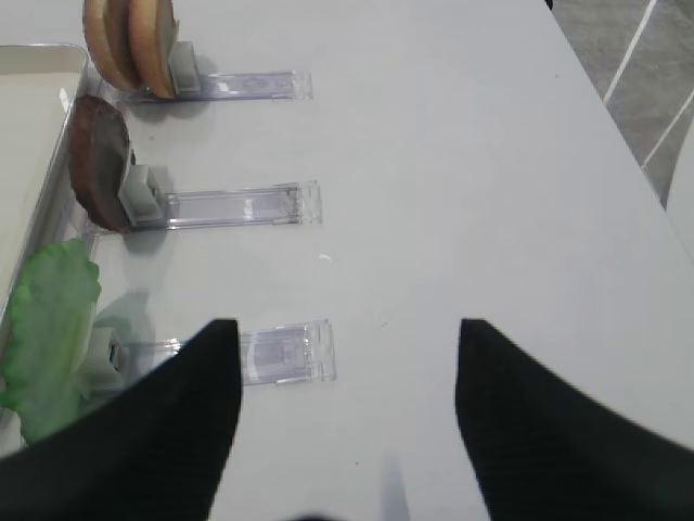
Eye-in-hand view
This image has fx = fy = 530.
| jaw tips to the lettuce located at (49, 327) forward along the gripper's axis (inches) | 5 |
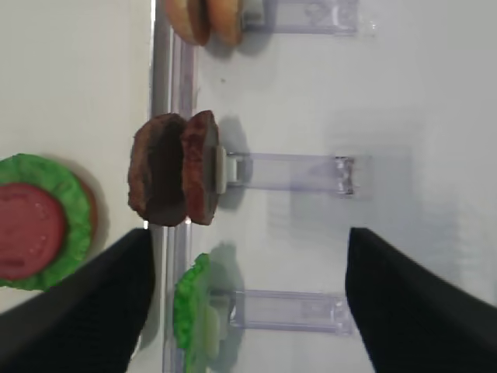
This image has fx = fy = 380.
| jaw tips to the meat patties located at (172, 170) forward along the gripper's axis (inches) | 7 |
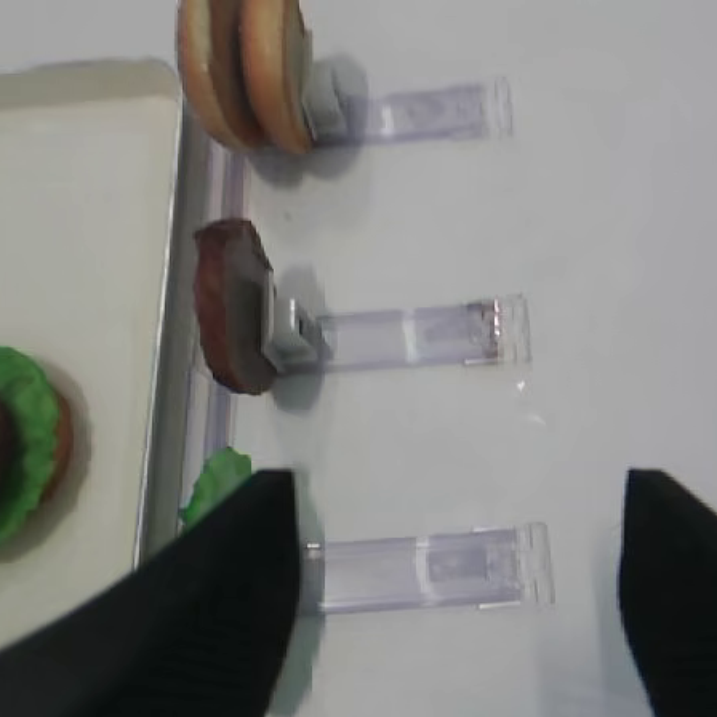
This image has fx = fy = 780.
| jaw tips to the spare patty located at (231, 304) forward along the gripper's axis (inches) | 9 |
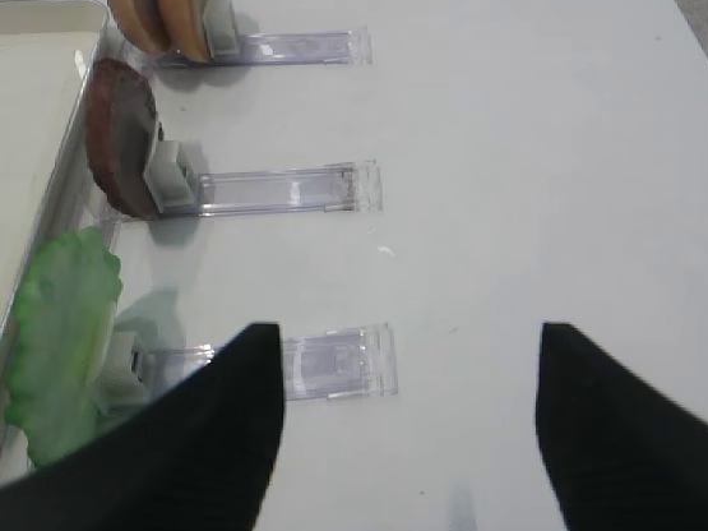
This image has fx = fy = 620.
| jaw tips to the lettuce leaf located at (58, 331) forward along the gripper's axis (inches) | 5 |
